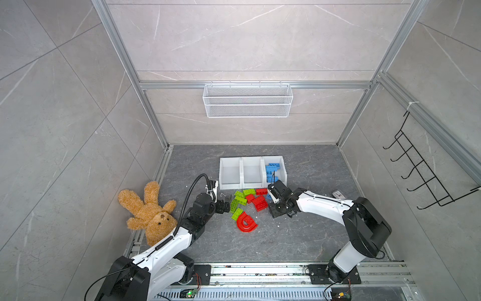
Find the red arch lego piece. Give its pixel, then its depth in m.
(245, 223), 0.888 m
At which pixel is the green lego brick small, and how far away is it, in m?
(235, 216), 0.903 m
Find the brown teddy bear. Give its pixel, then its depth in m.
(158, 221), 0.796 m
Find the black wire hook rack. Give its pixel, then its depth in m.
(419, 164), 0.692 m
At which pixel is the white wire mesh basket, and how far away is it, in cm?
(251, 96), 133.6 cm
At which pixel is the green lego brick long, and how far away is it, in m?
(242, 200), 0.943 m
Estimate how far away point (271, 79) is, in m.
0.930
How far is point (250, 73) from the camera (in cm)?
90.4
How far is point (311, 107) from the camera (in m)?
1.062
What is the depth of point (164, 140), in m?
1.219
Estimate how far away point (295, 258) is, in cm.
79.6
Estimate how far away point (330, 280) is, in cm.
73.1
